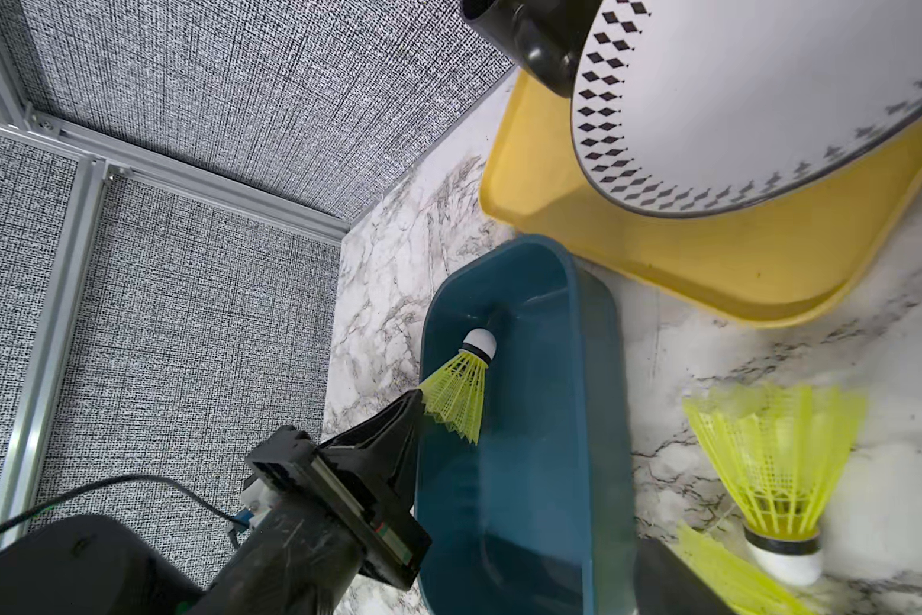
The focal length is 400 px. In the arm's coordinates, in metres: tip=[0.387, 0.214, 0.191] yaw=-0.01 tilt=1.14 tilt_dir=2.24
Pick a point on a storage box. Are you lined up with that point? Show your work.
Storage box: pixel (598, 430)
Where the gripper would land if it went straight down: (752, 530)
Error right in the image ≈ -0.046 m
Error up in the image ≈ 0.046 m
Image right, in the arm's axes = (cos(yaw), sin(yaw)) = (cos(-0.01), sin(-0.01)) = (1.000, -0.010)
Image up, in the arm's axes = (-sin(yaw), cos(yaw)) = (0.010, 1.000)
Move = error right × image right + error up × image up = -0.046 × (1.000, -0.010) + 0.046 × (0.010, 1.000) = (-0.046, 0.046) m
Target = tip + move = (0.387, 0.214) + (-0.046, 0.046) = (0.341, 0.260) m
Length of the move = √((-0.046)² + 0.046²) = 0.065 m
Lined up (within 0.02 m)? 0.065 ≥ 0.02, so no
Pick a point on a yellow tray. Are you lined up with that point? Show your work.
Yellow tray: pixel (671, 263)
Where the gripper would land if it went straight down: (752, 530)
Error right in the image ≈ -0.012 m
Error up in the image ≈ 0.141 m
Image right, in the arm's axes = (cos(yaw), sin(yaw)) = (cos(-0.01), sin(-0.01)) = (1.000, -0.010)
Image up, in the arm's axes = (-sin(yaw), cos(yaw)) = (0.010, 1.000)
Move = error right × image right + error up × image up = -0.012 × (1.000, -0.010) + 0.141 × (0.010, 1.000) = (-0.011, 0.141) m
Target = tip + move = (0.387, 0.214) + (-0.011, 0.141) = (0.376, 0.355) m
Length of the move = √((-0.011)² + 0.141²) = 0.141 m
Lined up (within 0.02 m)? 0.141 ≥ 0.02, so no
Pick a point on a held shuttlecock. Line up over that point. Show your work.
Held shuttlecock: pixel (458, 386)
Where the gripper would land if it went straight down: (752, 530)
Error right in the image ≈ -0.150 m
Error up in the image ≈ 0.086 m
Image right, in the arm's axes = (cos(yaw), sin(yaw)) = (cos(-0.01), sin(-0.01)) = (1.000, -0.010)
Image up, in the arm's axes = (-sin(yaw), cos(yaw)) = (0.010, 1.000)
Move = error right × image right + error up × image up = -0.150 × (1.000, -0.010) + 0.086 × (0.010, 1.000) = (-0.149, 0.087) m
Target = tip + move = (0.387, 0.214) + (-0.149, 0.087) = (0.238, 0.301) m
Length of the move = √((-0.149)² + 0.087²) = 0.173 m
Lined up to begin with (within 0.02 m)? 0.173 ≥ 0.02, so no
